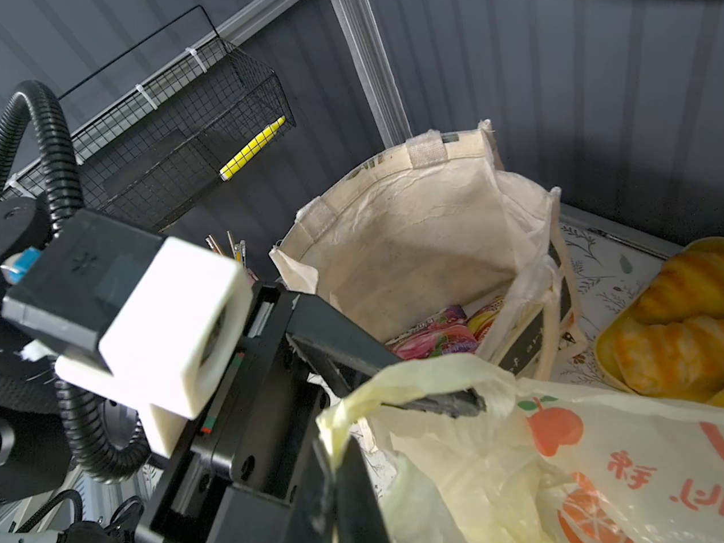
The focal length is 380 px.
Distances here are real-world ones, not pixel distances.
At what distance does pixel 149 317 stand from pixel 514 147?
2.129 ft

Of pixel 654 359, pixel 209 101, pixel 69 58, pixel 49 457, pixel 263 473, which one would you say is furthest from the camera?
pixel 209 101

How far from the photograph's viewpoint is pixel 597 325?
0.49m

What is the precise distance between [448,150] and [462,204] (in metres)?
0.07

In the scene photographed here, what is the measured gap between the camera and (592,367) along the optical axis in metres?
0.46

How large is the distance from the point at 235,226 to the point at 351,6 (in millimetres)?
423

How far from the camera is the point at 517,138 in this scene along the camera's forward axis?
2.003 ft

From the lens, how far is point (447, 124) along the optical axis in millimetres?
715

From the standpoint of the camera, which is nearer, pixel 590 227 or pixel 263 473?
pixel 263 473

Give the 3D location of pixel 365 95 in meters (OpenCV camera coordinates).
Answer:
(0.004, -0.336, 0.754)

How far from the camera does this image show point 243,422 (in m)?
0.14

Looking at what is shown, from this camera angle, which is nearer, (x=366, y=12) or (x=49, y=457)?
(x=49, y=457)

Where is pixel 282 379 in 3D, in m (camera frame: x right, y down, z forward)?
(-0.034, 0.041, 0.162)

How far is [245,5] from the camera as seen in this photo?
1.806 feet

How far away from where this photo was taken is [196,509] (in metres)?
0.14

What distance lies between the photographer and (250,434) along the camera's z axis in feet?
0.47

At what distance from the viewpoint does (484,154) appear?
1.283 ft

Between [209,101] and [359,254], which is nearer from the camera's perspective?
[359,254]

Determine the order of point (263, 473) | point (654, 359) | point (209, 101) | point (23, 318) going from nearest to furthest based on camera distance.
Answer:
point (23, 318)
point (263, 473)
point (654, 359)
point (209, 101)

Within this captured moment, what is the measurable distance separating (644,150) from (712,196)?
8.2 cm

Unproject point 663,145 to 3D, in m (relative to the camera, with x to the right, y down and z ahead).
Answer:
(0.344, -0.137, 0.452)

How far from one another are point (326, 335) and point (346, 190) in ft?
0.97

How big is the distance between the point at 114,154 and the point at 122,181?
0.04 metres
